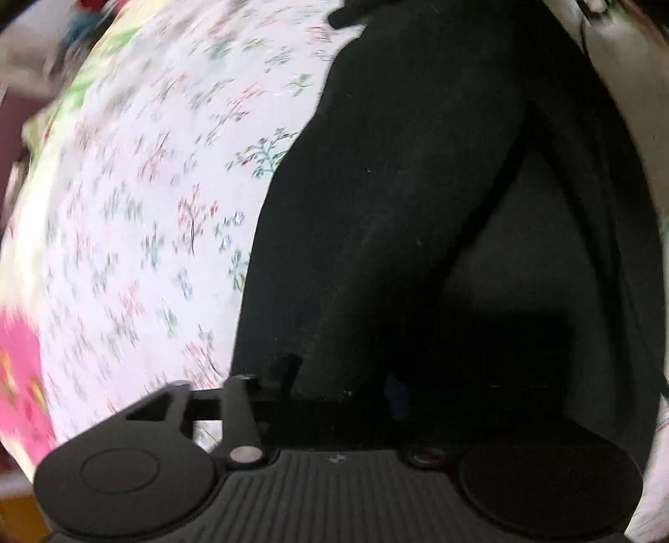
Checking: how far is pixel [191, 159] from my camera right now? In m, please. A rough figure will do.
About 0.23 m.
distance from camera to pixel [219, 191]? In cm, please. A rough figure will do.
About 21 cm.
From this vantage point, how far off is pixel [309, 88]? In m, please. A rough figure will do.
About 0.20 m.
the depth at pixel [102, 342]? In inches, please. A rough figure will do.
About 9 in.
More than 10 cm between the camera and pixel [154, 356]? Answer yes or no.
Yes.
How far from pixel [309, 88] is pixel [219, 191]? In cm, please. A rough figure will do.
About 10 cm.
